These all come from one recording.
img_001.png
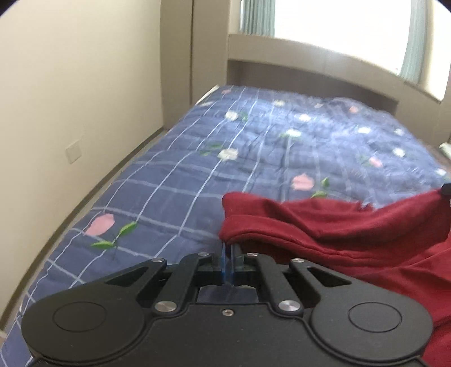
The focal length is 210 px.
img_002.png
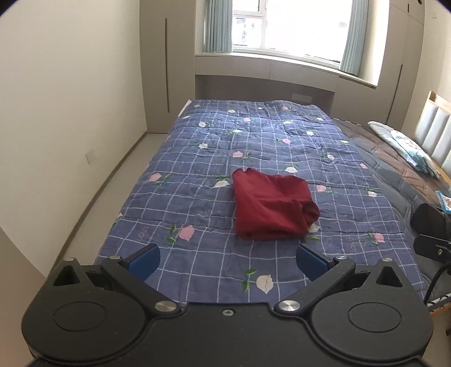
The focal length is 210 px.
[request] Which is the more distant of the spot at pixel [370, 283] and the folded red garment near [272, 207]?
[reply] The folded red garment near [272, 207].
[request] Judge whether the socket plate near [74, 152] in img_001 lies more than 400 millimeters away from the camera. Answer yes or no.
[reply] Yes.
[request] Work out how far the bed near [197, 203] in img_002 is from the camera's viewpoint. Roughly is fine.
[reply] 633 millimeters.
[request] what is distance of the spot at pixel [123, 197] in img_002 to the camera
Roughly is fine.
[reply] 1398 millimeters.
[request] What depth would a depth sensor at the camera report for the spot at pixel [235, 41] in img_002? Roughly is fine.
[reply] 2010 millimeters.
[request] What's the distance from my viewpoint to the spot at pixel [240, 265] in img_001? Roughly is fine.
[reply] 108 millimeters.
